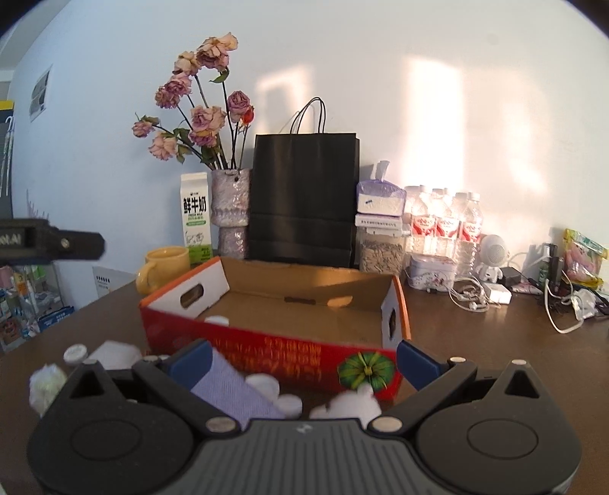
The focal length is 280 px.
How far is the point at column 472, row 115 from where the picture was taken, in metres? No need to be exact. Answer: 0.54m
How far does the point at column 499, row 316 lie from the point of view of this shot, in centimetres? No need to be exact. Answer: 47cm
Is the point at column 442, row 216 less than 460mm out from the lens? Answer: no
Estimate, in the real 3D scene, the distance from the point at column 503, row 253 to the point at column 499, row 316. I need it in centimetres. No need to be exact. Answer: 20cm
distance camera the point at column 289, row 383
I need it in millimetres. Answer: 300mm
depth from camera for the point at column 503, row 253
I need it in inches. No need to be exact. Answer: 22in
